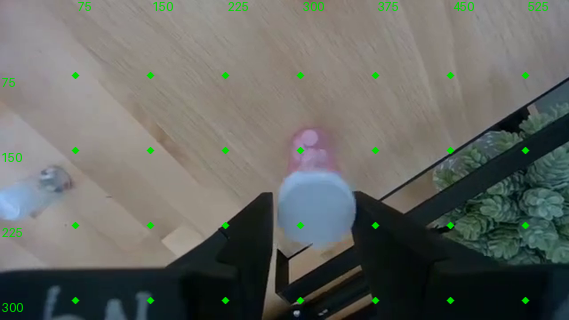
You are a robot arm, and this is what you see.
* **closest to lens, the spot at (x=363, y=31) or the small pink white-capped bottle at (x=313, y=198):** the small pink white-capped bottle at (x=313, y=198)
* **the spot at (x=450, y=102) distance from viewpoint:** 143 mm
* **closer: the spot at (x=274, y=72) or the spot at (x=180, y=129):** the spot at (x=274, y=72)
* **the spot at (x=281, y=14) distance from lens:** 130 mm
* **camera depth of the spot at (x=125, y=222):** 345 mm
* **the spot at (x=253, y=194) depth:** 331 mm
